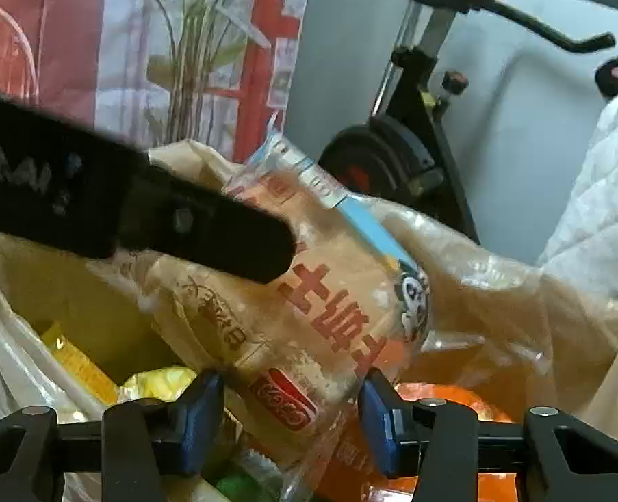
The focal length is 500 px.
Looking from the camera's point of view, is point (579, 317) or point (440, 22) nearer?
point (579, 317)

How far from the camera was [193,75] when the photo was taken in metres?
0.908

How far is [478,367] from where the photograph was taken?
26.5cm

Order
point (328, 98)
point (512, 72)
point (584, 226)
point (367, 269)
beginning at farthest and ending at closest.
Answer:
1. point (328, 98)
2. point (512, 72)
3. point (584, 226)
4. point (367, 269)

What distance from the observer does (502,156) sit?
121.9 centimetres

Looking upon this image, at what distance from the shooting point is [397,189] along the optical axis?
1.093 meters

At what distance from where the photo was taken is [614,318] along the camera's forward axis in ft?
0.763

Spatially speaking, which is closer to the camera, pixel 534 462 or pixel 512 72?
pixel 534 462

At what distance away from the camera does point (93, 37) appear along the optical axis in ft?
2.559

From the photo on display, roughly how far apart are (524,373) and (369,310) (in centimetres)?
15.3

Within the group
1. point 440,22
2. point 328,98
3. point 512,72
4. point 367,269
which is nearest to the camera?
point 367,269

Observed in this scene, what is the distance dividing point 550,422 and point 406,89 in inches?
43.04

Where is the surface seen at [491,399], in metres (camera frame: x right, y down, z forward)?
(0.103, 0.083, 0.264)

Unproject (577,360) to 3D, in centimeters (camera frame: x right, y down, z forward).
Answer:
(14.3, 5.7, 24.0)

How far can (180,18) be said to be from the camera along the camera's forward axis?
0.837m

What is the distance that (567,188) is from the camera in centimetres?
105.6

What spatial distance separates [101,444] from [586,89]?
3.860 feet

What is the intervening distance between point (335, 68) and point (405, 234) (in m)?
1.256

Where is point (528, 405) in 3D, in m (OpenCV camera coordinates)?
(0.122, 0.085, 0.255)

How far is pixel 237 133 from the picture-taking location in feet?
3.319

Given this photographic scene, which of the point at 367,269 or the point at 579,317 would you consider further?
the point at 579,317

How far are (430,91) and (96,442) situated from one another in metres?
1.127

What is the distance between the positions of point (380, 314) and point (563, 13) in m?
1.163
